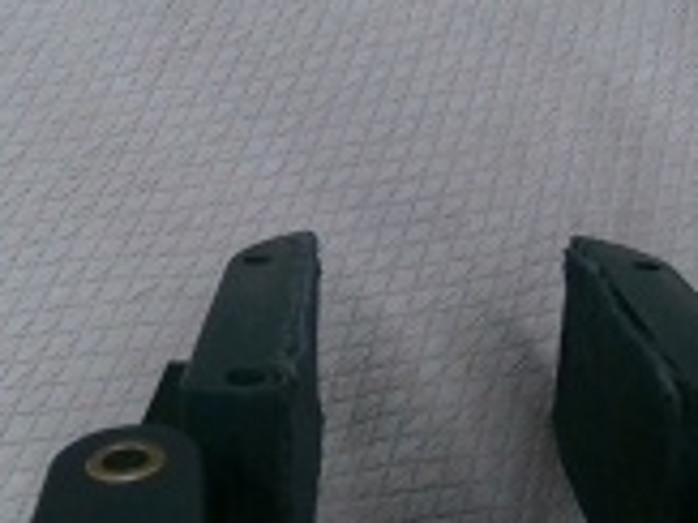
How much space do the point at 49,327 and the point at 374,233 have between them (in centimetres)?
4.3

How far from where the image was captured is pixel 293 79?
0.133 metres

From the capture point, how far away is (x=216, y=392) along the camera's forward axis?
2.77 inches

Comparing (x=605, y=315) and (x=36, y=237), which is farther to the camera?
(x=36, y=237)

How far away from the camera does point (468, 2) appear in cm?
13.9

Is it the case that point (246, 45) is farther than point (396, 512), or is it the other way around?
point (246, 45)

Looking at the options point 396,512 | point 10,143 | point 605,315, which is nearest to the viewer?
point 605,315

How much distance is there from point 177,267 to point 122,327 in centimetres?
1.0

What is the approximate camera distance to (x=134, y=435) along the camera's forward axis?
0.070 metres

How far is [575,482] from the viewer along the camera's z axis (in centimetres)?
9.9

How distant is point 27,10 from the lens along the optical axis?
5.47 inches

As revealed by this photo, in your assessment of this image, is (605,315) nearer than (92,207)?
Yes

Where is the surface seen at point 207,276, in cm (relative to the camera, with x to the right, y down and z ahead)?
(-1.8, 0.2, 11.9)

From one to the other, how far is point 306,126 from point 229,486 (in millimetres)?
68

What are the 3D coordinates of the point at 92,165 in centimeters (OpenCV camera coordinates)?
(-3.5, -1.3, 12.7)

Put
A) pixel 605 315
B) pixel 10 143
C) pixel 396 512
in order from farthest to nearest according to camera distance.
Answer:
1. pixel 10 143
2. pixel 396 512
3. pixel 605 315

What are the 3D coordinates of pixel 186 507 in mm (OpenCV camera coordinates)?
(-11, 17, 63)

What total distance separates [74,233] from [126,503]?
6.6cm

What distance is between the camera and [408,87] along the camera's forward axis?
132 mm

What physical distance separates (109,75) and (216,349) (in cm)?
7.1

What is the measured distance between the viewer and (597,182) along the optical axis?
125 millimetres

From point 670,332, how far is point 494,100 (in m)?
0.062

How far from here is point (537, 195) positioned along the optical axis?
12.4 cm
